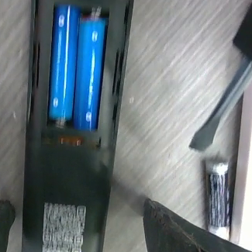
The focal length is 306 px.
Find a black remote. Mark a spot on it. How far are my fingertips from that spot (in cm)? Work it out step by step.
Where the fingertips would meet: at (76, 205), depth ~ 14.9 cm
Black remote: at (66, 213), depth ~ 14.1 cm
Forward = object depth - fingertip depth = 14.1 - 14.9 = -0.8 cm
Right of the fingertips ~ -0.5 cm
Down from the fingertips ~ 0.3 cm
Distance = sqrt(forward**2 + right**2 + down**2) = sqrt((-0.8)**2 + (-0.5)**2 + 0.3**2) = 1.0 cm
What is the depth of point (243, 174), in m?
0.134
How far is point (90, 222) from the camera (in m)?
0.143
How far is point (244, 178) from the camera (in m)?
0.133
